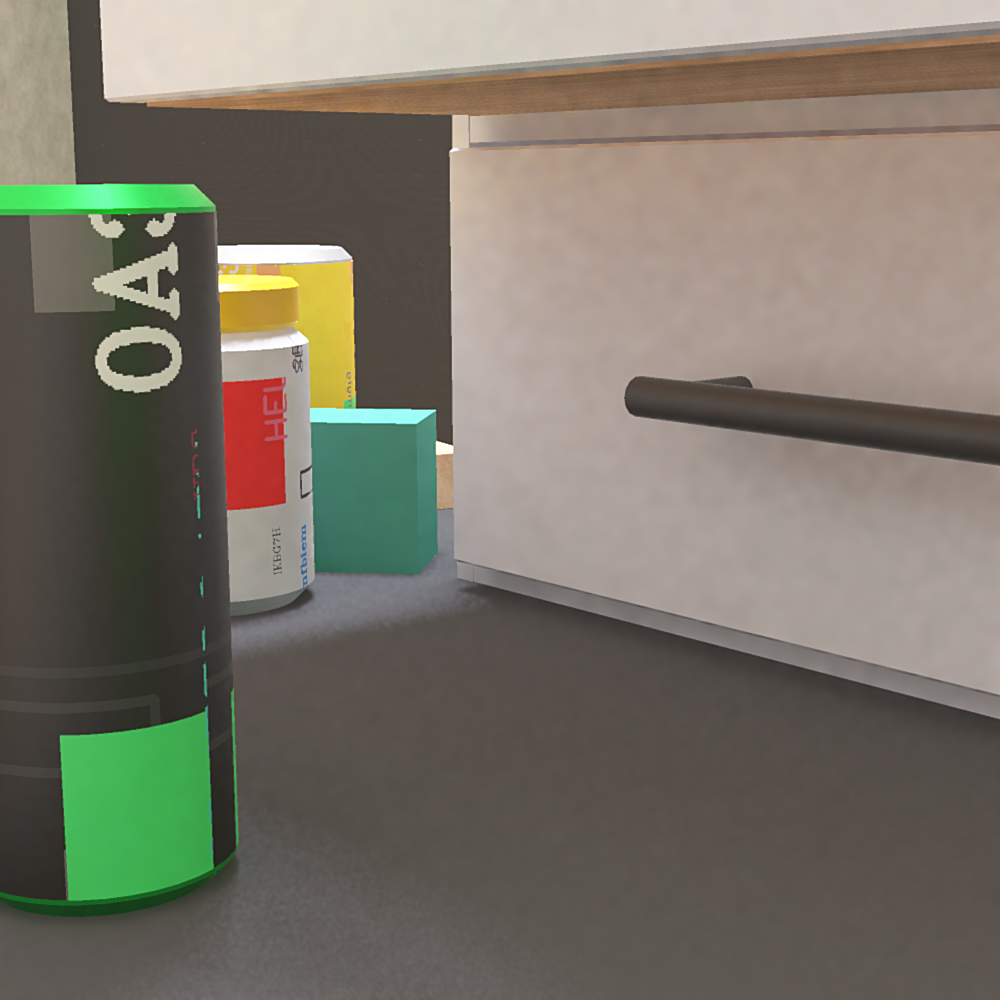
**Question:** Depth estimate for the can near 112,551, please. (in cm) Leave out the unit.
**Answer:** 30.7

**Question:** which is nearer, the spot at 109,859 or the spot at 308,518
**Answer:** spot at 109,859

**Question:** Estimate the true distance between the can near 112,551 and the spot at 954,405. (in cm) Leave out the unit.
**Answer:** 21.6

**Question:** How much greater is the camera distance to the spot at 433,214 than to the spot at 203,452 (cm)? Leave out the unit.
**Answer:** 395.3

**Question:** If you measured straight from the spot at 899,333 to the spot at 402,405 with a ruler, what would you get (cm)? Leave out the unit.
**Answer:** 397.8

